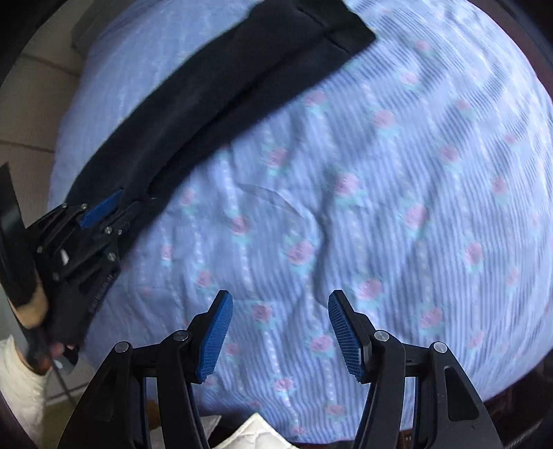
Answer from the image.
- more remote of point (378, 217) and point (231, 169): Point (231, 169).
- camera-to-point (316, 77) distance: 16 cm.
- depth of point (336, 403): 17 cm.
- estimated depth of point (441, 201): 15 cm.
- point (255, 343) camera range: 20 cm.
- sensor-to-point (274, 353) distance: 19 cm.
